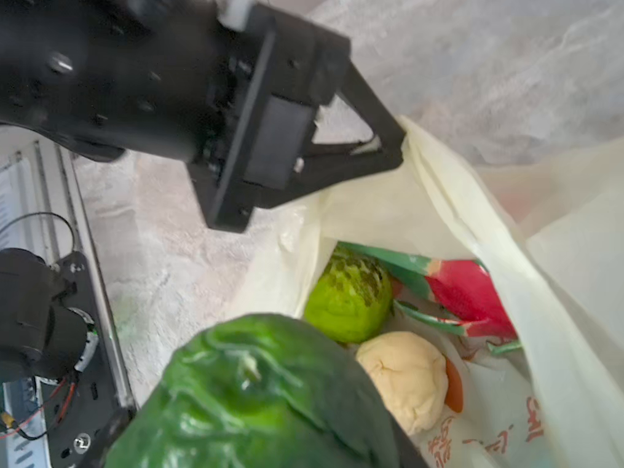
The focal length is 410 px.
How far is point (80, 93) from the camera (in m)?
0.13
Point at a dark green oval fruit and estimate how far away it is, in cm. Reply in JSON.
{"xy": [256, 449], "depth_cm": 5.9}
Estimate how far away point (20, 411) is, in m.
0.41
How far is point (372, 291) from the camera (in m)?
0.32
